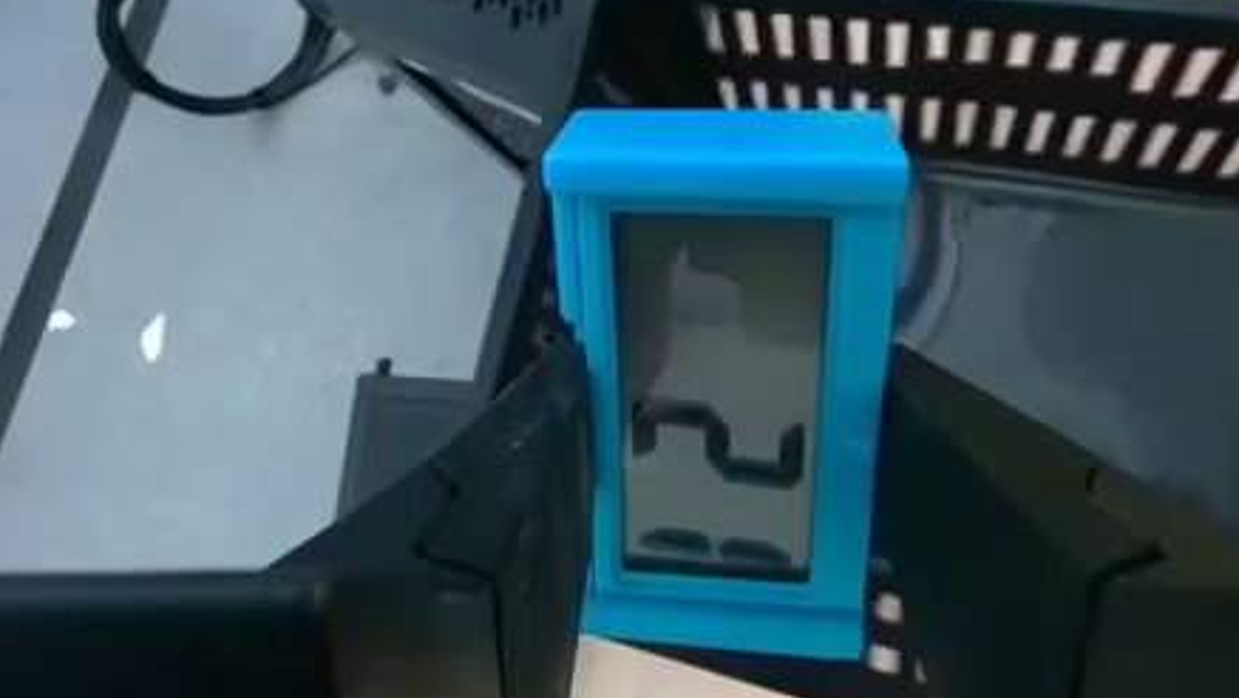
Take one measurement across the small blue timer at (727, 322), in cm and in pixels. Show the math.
True size: about 5.9 cm
Edges: (727, 112), (727, 648)
Size in the image = 648 - 112 = 536 px
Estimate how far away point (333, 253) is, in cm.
120.5
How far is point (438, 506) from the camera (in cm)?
6.7
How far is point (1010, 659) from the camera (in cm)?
7.1
